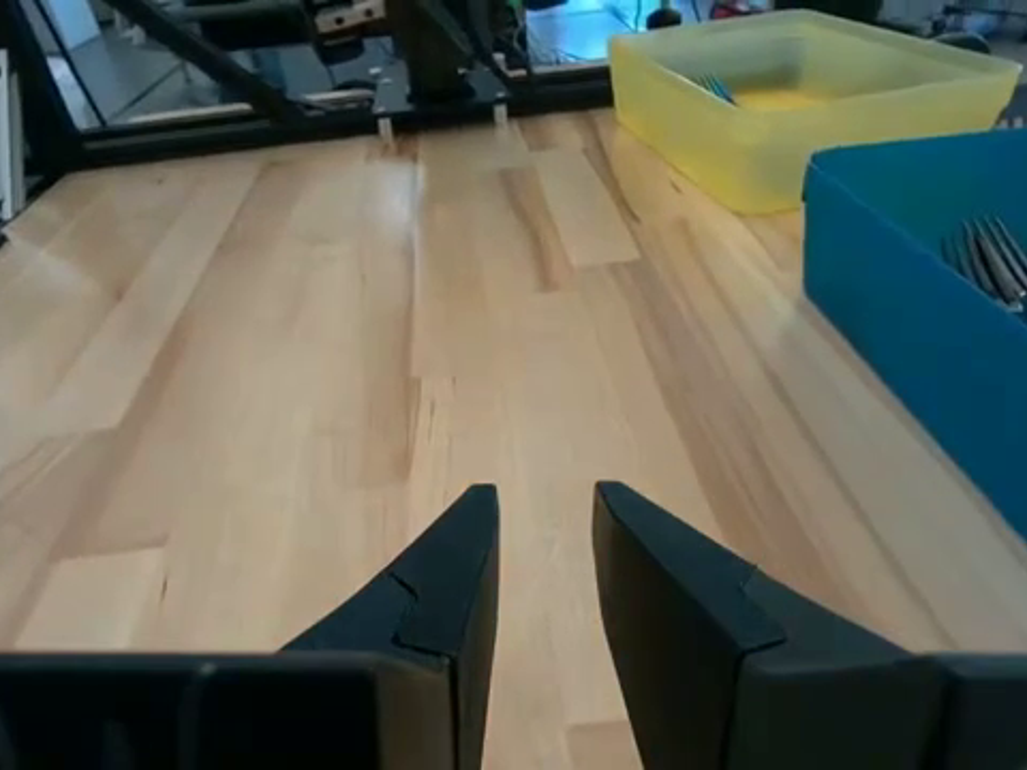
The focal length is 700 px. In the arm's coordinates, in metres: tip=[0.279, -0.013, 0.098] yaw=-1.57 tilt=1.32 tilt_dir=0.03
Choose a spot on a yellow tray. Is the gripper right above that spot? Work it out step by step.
Yellow tray: at (942, 95)
Going straight down, the gripper lands: below the picture
Offset right in the picture: about 0.258 m
Offset up in the picture: about 0.362 m
Picture right, in the arm's axes = (cos(yaw), sin(yaw)) = (cos(-1.57), sin(-1.57)) = (0.001, -1.000)
Picture up, in the arm's axes = (-sin(yaw), cos(yaw)) = (1.000, 0.001)
Move = offset right * picture right + offset up * picture up = 0.258 * (0.001, -1.000) + 0.362 * (1.000, 0.001) = (0.362, -0.258) m
New position = tip + move = (0.279, -0.013) + (0.362, -0.258) = (0.641, -0.271) m
Length of the move = sqrt(0.362^2 + (-0.258)^2) = 0.445 m
Lined up (within 0.02 m)? 0.445 >= 0.02, so no
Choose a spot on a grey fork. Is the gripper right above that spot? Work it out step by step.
Grey fork: at (985, 253)
Going straight down, the gripper lands: below the picture
Offset right in the picture: about 0.232 m
Offset up in the picture: about 0.246 m
Picture right, in the arm's axes = (cos(yaw), sin(yaw)) = (cos(-1.57), sin(-1.57)) = (0.001, -1.000)
Picture up, in the arm's axes = (-sin(yaw), cos(yaw)) = (1.000, 0.001)
Move = offset right * picture right + offset up * picture up = 0.232 * (0.001, -1.000) + 0.246 * (1.000, 0.001) = (0.246, -0.232) m
New position = tip + move = (0.279, -0.013) + (0.246, -0.232) = (0.525, -0.245) m
Length of the move = sqrt(0.246^2 + (-0.232)^2) = 0.338 m
Lined up (within 0.02 m)? 0.338 >= 0.02, so no
